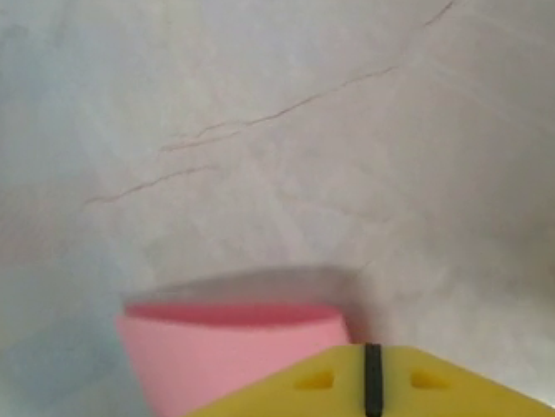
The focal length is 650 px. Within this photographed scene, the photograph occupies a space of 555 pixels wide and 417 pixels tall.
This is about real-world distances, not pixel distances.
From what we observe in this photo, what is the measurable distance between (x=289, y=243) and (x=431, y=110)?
4.7cm

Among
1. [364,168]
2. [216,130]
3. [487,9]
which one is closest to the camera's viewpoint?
[487,9]

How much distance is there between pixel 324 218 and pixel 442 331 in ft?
0.10

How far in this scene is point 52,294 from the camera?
9.06 inches

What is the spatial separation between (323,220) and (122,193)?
0.07 m

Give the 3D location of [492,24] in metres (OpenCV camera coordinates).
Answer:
(0.031, -0.027, 0.091)

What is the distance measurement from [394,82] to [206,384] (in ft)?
0.32

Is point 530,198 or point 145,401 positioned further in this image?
point 145,401

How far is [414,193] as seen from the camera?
0.11 meters

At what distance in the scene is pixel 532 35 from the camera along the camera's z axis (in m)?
0.09

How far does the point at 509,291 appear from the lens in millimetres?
102

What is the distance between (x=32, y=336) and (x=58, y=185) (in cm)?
7.5

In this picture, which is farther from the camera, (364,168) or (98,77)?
(98,77)

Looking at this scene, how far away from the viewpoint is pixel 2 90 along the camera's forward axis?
0.709 feet

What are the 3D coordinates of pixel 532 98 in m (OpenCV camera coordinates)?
(0.037, -0.016, 0.090)

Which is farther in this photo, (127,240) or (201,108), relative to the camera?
(127,240)

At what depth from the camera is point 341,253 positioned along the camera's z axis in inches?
5.00

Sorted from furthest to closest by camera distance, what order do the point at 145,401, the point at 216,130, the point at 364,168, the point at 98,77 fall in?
the point at 145,401 > the point at 98,77 > the point at 216,130 > the point at 364,168

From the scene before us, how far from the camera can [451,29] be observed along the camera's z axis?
96 millimetres

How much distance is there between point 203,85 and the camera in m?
0.14

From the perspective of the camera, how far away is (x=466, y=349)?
11.2 centimetres

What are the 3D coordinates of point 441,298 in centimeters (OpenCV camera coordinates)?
(2.8, 1.5, 11.3)
